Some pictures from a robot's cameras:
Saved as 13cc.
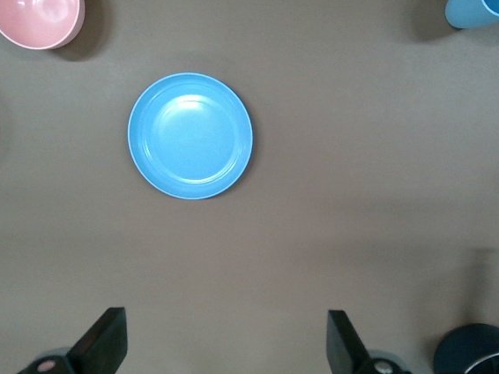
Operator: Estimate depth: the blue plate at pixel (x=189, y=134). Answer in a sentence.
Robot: The blue plate at pixel (x=189, y=134) lies at roughly 21.9 inches from the camera.
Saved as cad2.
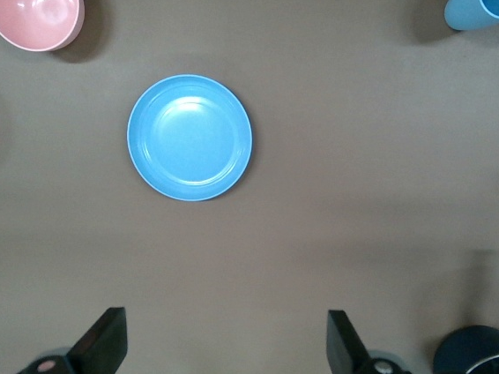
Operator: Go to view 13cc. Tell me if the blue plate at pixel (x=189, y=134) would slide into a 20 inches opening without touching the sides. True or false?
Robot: True.
